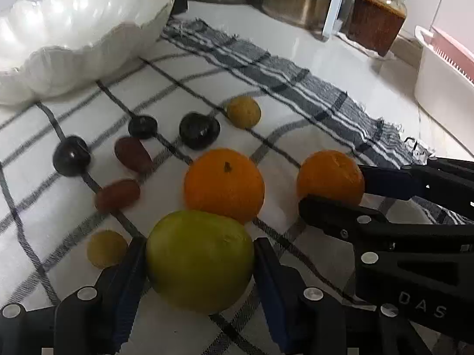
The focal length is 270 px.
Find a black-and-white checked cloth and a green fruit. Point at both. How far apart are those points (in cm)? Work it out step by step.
Black-and-white checked cloth: at (10, 222), depth ≈ 14.6 cm
Green fruit: at (198, 253), depth ≈ 9.4 cm
Difference in the image plane ≈ 12.7 cm
Depth difference = 14.6 - 9.4 = 5.2 cm
Total distance = √(difference in the image plane² + depth difference²) = √(12.7² + 5.2²) = 13.7 cm
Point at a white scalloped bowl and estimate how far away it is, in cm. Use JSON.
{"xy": [20, 54], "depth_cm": 27.9}
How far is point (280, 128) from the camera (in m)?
0.217
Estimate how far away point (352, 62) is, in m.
0.340
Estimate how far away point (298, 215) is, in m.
0.165
